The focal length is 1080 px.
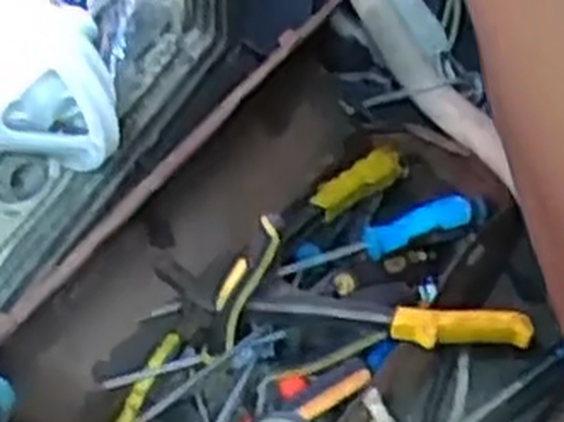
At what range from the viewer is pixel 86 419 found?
0.772 metres

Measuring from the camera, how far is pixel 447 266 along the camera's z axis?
0.918 metres

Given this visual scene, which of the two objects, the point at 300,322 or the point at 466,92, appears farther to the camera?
the point at 466,92

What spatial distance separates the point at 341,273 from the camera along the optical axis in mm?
880

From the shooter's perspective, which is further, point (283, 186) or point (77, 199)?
point (283, 186)

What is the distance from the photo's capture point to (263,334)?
32.44 inches

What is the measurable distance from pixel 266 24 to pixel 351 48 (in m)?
0.147

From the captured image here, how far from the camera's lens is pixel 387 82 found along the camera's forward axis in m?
1.005

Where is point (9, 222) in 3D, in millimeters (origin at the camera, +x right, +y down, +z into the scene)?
(-203, 8, 810)

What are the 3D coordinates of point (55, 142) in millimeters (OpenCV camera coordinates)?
(-161, -49, 767)

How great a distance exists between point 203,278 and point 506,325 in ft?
0.811

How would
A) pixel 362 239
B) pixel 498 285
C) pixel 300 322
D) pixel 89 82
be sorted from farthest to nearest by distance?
1. pixel 498 285
2. pixel 362 239
3. pixel 300 322
4. pixel 89 82

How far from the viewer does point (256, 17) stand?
35.43 inches

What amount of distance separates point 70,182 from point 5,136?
0.082m

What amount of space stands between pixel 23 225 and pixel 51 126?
0.094m

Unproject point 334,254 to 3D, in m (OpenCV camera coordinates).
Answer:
(0.043, 0.036, 0.884)

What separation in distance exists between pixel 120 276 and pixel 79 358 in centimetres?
6.6

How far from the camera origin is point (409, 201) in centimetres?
91.8

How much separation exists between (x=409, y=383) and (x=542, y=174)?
0.444m

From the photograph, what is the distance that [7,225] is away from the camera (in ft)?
2.657

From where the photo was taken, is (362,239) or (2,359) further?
(362,239)

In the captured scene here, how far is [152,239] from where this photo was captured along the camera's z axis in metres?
0.839

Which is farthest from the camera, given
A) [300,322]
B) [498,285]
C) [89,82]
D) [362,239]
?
[498,285]
